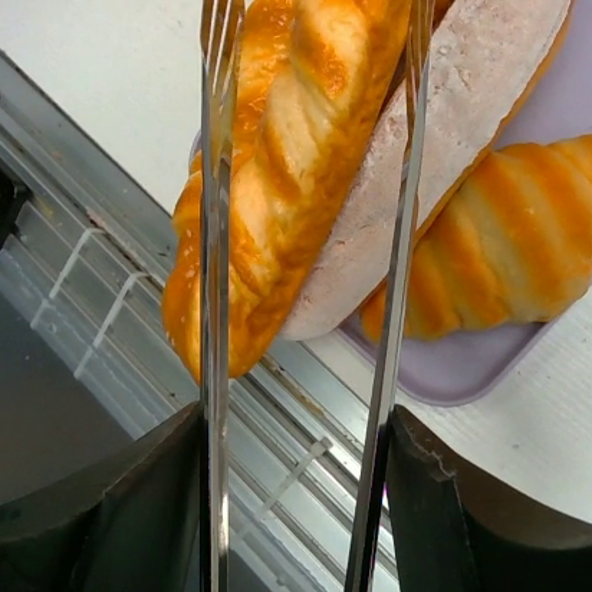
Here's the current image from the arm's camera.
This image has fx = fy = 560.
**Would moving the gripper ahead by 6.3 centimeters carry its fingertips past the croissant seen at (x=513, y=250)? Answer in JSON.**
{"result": false}

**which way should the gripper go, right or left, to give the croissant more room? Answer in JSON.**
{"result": "left"}

